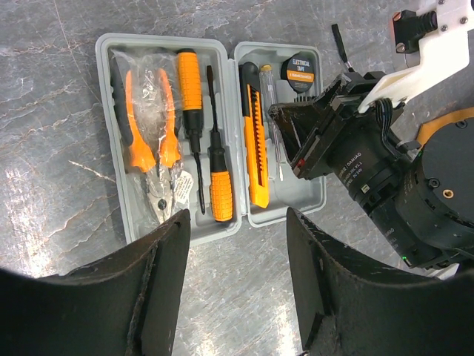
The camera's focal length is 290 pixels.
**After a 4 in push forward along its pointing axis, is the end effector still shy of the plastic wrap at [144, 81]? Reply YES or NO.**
YES

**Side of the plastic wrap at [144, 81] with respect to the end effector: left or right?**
left

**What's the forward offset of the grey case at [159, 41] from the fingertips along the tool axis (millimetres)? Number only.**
178

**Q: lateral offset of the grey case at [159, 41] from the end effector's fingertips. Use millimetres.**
left: 70

